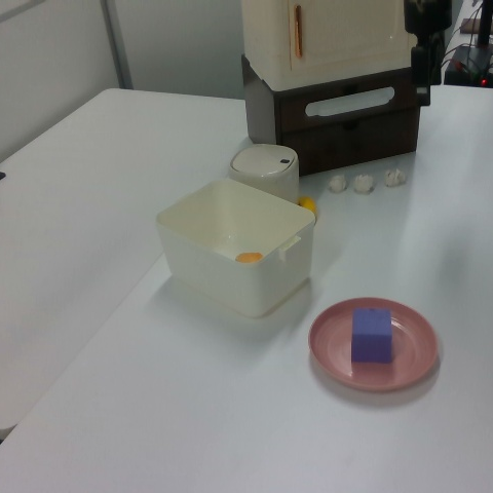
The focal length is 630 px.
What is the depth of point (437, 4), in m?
0.971
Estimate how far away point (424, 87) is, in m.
1.028
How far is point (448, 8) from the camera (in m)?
0.984
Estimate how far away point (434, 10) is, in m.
0.975
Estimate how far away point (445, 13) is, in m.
0.983
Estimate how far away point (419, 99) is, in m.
1.043
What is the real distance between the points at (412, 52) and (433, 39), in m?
0.064
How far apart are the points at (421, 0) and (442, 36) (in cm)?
12.5
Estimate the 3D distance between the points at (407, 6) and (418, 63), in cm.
9.0
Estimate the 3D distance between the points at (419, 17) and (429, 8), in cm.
2.1
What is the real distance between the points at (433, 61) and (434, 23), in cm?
6.0
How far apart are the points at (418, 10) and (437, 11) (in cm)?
2.8
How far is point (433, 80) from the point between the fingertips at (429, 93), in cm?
4.4
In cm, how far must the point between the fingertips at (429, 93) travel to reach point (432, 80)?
4.4
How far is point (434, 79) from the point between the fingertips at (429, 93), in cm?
4.4
